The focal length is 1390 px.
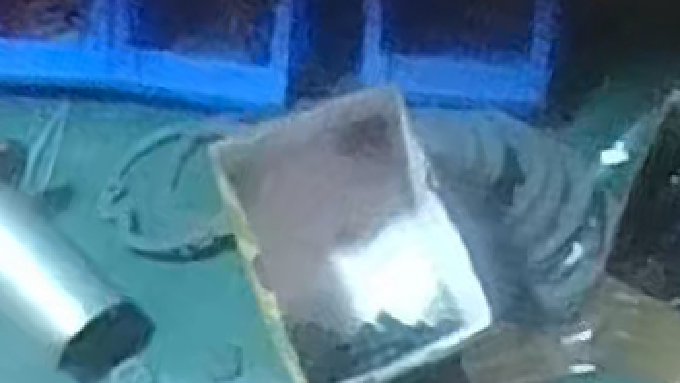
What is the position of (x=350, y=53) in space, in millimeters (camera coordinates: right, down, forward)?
(7, -85, 857)

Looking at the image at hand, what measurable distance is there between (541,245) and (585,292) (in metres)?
0.038

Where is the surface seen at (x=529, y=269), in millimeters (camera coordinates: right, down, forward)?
(108, 44, 788)

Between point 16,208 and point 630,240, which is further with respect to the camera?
point 16,208

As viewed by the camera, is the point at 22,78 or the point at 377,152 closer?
the point at 377,152

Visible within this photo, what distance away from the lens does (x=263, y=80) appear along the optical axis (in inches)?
34.33

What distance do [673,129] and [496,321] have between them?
0.482 feet

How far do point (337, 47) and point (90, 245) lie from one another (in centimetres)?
18.9

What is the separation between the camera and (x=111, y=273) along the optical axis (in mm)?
826

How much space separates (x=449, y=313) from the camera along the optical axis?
31.38 inches

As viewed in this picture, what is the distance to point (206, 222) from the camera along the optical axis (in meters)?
0.857

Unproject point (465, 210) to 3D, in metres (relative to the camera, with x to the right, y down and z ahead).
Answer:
(0.072, 0.011, 0.803)

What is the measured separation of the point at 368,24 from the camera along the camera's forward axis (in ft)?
2.805

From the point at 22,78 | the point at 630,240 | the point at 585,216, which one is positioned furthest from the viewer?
the point at 22,78

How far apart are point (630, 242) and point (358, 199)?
0.161 meters

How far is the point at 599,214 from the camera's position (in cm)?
80.4

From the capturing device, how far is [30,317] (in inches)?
31.26

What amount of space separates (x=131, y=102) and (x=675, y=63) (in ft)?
1.136

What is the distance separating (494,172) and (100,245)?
23.6 cm

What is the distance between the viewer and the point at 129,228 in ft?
2.801

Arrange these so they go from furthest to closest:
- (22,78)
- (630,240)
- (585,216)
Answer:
(22,78), (585,216), (630,240)

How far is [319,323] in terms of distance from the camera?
797 millimetres
